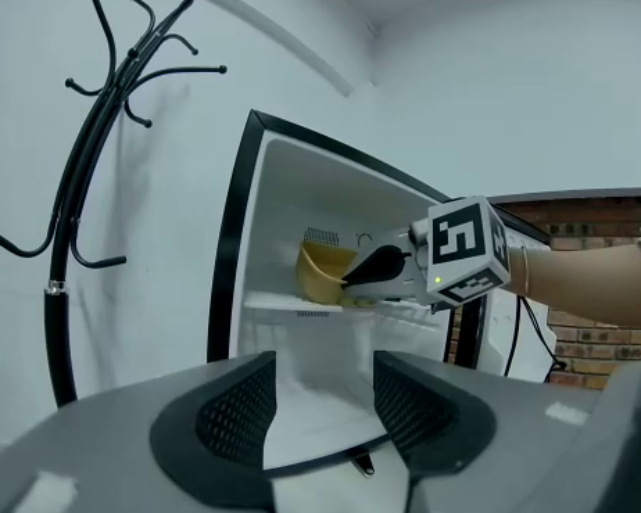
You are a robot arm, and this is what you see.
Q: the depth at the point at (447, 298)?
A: Close to 0.187 meters.
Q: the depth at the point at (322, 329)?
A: Close to 0.461 meters.
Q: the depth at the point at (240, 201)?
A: Close to 0.197 meters.
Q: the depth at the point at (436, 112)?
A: Close to 0.808 meters.
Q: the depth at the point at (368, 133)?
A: Close to 1.001 meters.
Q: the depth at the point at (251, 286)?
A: Close to 0.392 meters.
